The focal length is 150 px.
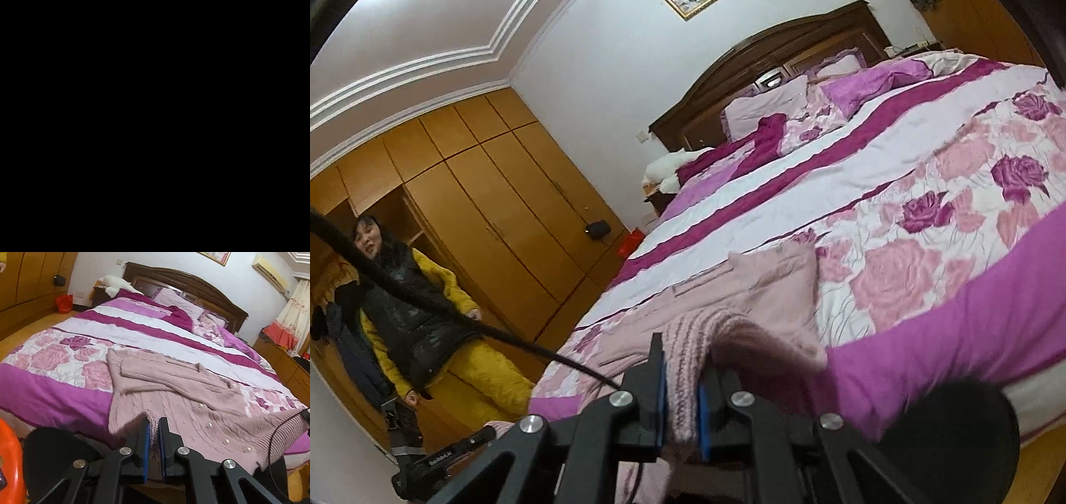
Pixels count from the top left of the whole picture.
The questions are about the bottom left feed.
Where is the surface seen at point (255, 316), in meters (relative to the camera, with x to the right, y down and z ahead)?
(1.791, -1.112, 2.065)

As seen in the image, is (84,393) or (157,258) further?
(157,258)

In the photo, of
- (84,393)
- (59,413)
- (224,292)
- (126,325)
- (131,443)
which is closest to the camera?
(131,443)

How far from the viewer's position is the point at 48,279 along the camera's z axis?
4.161ft

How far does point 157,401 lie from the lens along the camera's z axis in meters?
0.317

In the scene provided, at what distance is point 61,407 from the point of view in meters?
0.260

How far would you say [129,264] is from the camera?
5.599ft

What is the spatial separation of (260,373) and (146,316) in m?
0.931

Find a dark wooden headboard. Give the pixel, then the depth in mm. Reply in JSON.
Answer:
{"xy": [191, 283], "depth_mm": 1857}

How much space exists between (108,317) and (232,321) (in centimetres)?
208.9

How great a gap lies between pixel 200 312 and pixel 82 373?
193.1cm

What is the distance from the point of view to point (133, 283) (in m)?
1.817

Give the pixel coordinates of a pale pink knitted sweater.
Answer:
[178, 395]

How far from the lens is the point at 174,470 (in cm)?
6.7

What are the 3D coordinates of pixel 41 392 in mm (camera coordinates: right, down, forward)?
(-247, 30, 255)

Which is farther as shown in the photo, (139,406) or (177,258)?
(177,258)

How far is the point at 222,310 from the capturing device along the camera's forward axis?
2.023 m

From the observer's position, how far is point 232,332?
213.8 cm

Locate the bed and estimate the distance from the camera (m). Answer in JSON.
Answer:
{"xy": [57, 390], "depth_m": 0.273}

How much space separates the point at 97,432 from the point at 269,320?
3.119 metres

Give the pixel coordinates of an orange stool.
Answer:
(12, 471)
